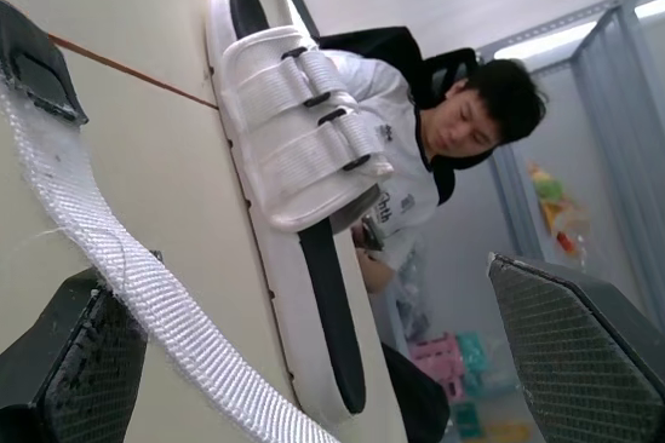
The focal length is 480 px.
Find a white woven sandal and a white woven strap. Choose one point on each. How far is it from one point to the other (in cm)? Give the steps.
White woven sandal: pixel (309, 161), depth ≈ 26.9 cm
White woven strap: pixel (307, 76), depth ≈ 27.2 cm
Difference in the image plane ≈ 4.9 cm
Depth difference = 27.2 - 26.9 = 0.3 cm
Total distance = √(difference in the image plane² + depth difference²) = √(4.9² + 0.3²) = 4.9 cm
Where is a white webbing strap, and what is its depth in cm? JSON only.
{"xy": [51, 149], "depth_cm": 8.1}
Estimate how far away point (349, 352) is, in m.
0.293
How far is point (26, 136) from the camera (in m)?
0.074
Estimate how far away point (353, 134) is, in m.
0.266
